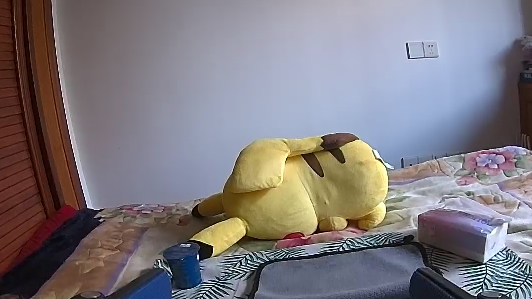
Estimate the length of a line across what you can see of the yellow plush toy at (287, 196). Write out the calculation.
Actual size ~ 22.2 cm
Edges: (277, 138), (294, 232)
Apparent size = sqrt((294 - 277)**2 + (232 - 138)**2) = 96 px
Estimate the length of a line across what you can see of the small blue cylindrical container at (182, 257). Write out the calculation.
Actual size ~ 8.1 cm
Edges: (179, 244), (190, 287)
Apparent size = sqrt((190 - 179)**2 + (287 - 244)**2) = 44 px
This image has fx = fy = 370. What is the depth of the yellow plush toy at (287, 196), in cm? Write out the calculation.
Depth = focal length * actual size / apparent size = 370 * 22.2 / 96 = 85.6 cm
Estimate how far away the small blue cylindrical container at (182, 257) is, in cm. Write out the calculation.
Depth = focal length * actual size / apparent size = 370 * 8.1 / 44 = 68.1 cm
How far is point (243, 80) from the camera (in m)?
1.80
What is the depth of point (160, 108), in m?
1.83
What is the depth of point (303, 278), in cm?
61.6
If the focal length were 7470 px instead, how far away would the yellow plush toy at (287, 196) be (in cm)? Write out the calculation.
Depth = focal length * actual size / apparent size = 7470 * 22.2 / 96 = 1727.4 cm
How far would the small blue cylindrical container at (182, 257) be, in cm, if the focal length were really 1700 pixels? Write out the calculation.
Depth = focal length * actual size / apparent size = 1700 * 8.1 / 44 = 313.0 cm
